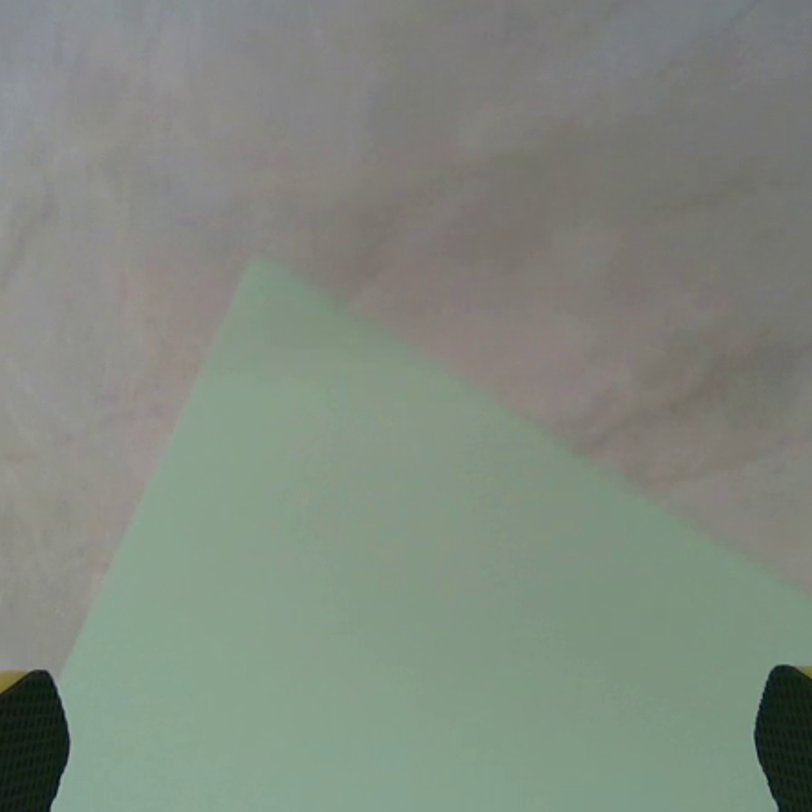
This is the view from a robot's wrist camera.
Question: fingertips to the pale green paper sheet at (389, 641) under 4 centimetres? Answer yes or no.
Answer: no

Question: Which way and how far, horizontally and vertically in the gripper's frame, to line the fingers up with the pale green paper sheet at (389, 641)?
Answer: 0.4 centimetres left, then 4.5 centimetres down

